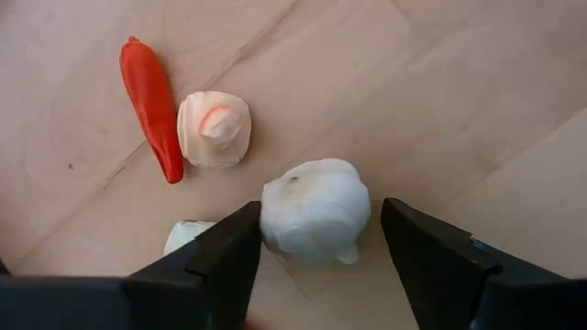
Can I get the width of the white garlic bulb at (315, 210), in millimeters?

I'd estimate 34 mm.

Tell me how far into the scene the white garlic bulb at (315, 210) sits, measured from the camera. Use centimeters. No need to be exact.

It's 9 cm away.

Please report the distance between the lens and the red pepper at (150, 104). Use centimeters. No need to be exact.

Around 11 cm.

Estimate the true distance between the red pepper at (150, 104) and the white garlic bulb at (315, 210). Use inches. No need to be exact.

3 in

